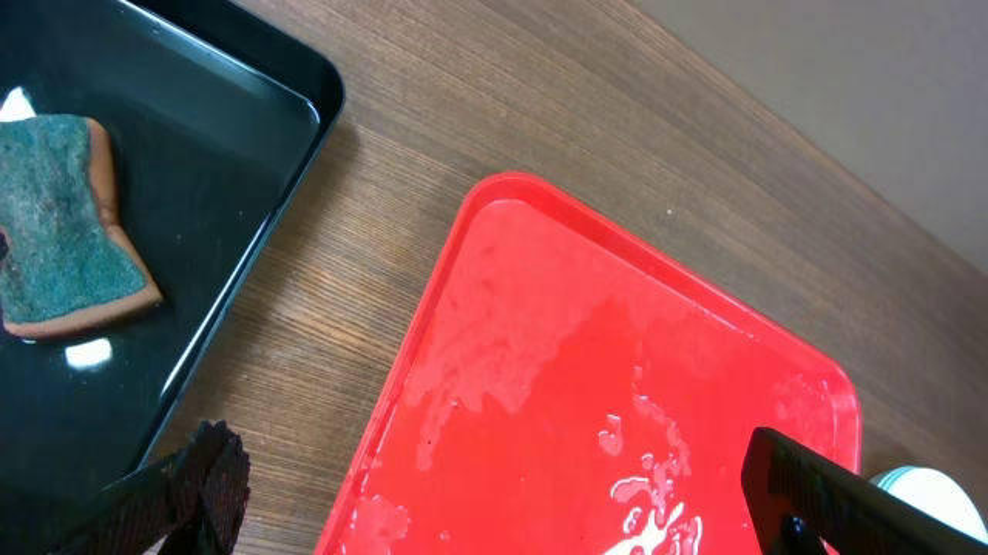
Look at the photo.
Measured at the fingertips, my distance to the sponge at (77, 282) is 21.1 centimetres.
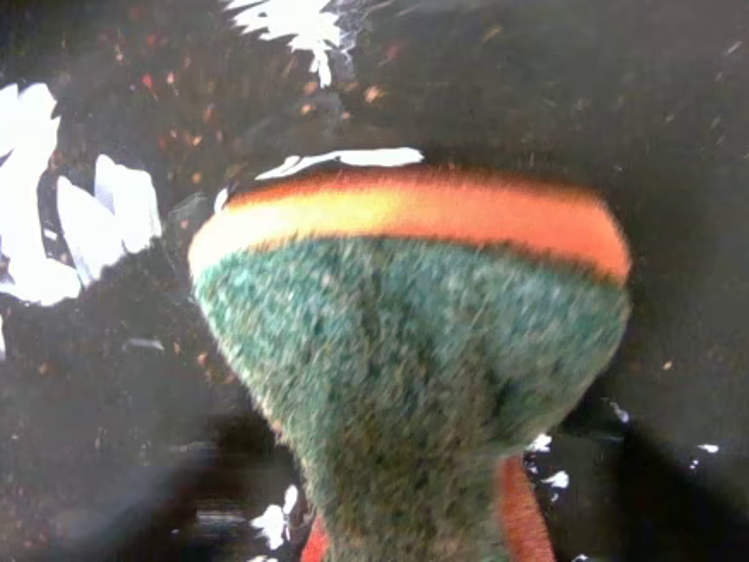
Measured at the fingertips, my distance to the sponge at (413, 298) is 3.8 centimetres.
